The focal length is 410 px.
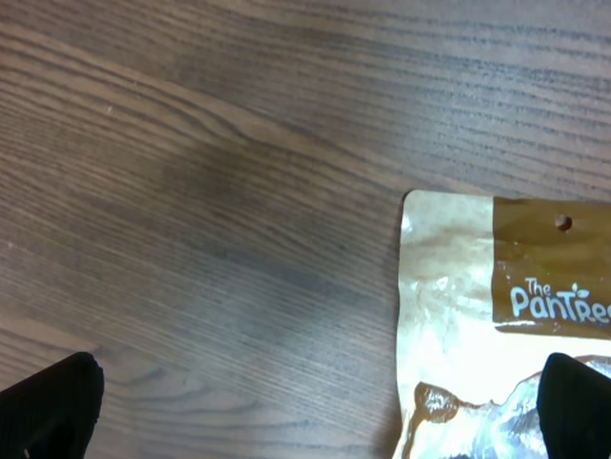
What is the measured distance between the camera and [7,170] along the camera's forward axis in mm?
228

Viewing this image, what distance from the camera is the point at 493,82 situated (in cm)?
18.9

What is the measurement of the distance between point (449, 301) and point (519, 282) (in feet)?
0.12

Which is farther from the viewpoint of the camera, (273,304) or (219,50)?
(273,304)

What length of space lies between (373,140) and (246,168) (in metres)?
0.07

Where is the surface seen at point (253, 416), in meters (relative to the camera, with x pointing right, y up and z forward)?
(-0.032, -0.115, 0.254)

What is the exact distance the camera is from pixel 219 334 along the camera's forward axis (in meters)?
0.24

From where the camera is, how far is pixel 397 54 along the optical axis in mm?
191

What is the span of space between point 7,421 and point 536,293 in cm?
22.4

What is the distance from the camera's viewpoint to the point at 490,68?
0.617 feet

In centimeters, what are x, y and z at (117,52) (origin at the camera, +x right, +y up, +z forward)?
(-9.3, 8.7, 20.5)

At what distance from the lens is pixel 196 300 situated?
237 millimetres

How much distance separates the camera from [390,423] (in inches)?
9.64

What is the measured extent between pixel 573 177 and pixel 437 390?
0.14m

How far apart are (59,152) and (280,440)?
0.692 feet

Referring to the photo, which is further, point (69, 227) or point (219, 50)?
point (69, 227)

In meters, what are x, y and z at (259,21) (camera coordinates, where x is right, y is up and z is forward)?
(-0.022, 0.098, 0.194)

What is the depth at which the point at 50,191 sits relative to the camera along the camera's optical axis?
0.23 metres

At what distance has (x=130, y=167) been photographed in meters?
0.22

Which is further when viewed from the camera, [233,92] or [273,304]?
[273,304]

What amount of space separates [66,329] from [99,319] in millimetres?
24
